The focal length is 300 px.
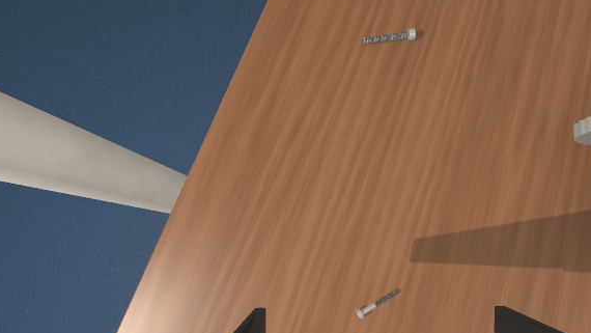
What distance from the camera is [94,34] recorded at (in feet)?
4.266

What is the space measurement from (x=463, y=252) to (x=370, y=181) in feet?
0.226

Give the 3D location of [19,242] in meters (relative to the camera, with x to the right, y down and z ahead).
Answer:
(-0.998, 0.274, 1.096)

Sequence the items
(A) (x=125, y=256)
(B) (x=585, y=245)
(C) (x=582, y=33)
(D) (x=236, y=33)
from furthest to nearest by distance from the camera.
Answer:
(D) (x=236, y=33)
(A) (x=125, y=256)
(C) (x=582, y=33)
(B) (x=585, y=245)

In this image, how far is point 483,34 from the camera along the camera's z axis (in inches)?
8.24

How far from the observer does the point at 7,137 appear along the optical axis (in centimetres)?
29.9

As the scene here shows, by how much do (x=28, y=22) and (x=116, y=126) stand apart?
75.6 centimetres

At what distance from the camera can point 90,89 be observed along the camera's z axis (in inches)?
48.27

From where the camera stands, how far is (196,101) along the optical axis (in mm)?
1131

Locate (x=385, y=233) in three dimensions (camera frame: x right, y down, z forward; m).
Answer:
(0.056, 0.042, 0.185)

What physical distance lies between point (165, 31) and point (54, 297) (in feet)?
3.467

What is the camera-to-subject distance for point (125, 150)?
473 millimetres

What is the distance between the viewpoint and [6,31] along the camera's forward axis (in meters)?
1.391

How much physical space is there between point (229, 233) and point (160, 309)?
0.215 ft

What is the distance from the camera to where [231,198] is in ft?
0.682

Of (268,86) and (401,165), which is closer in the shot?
(401,165)

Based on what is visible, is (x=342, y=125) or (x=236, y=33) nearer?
(x=342, y=125)

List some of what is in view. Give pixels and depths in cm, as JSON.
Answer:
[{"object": "bolt", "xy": [373, 305], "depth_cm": 17.2}]
